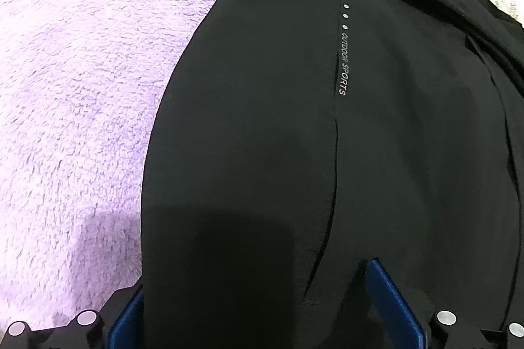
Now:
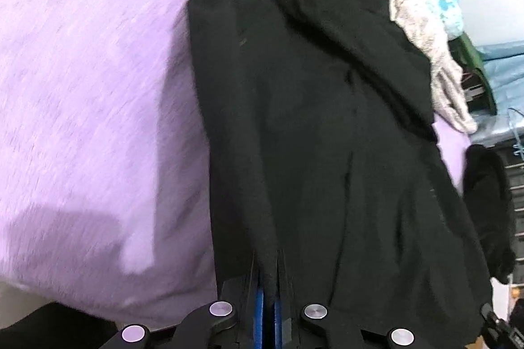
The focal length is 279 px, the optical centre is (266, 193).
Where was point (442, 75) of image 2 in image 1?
out of view
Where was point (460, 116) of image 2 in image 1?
out of view
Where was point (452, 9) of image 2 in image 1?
out of view
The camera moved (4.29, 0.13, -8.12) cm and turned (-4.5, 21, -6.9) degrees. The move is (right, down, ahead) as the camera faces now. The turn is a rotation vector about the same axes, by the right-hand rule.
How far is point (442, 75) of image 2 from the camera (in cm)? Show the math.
Same point in image 1: out of view, so can't triangulate
Depth ≈ 65.4 cm
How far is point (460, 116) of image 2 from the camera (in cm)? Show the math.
Same point in image 1: out of view, so can't triangulate
Depth ≈ 71.8 cm
